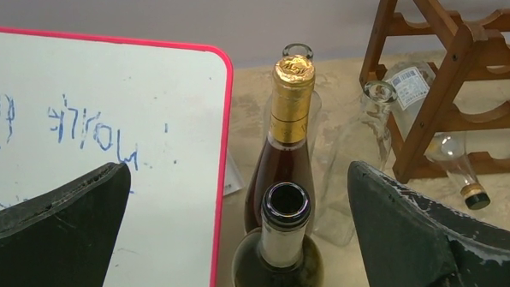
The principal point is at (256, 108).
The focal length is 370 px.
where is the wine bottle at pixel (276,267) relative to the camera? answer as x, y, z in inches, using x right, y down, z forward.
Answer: [0.6, 4.4, 10.1]
